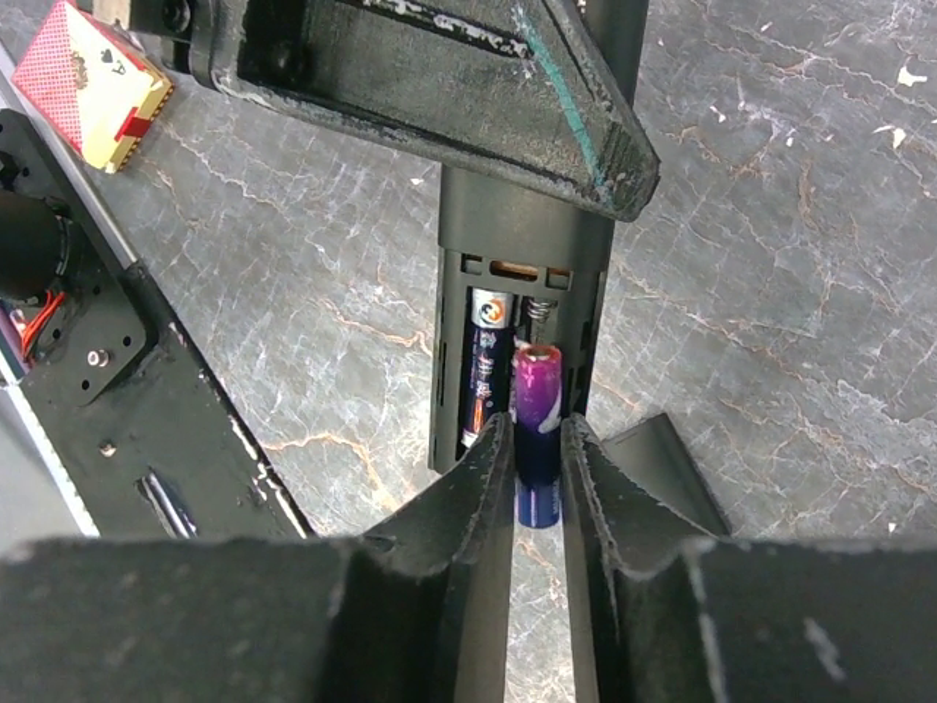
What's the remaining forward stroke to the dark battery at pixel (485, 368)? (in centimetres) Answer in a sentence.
The along-axis distance from the fingertips to the dark battery at pixel (485, 368) works out to 1.0 cm.
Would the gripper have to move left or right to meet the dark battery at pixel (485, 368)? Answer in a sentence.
From the hand's current position, the dark battery at pixel (485, 368) is to the left.
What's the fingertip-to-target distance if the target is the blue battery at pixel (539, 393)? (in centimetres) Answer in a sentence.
The separation between the fingertips and the blue battery at pixel (539, 393) measures 1.4 cm.
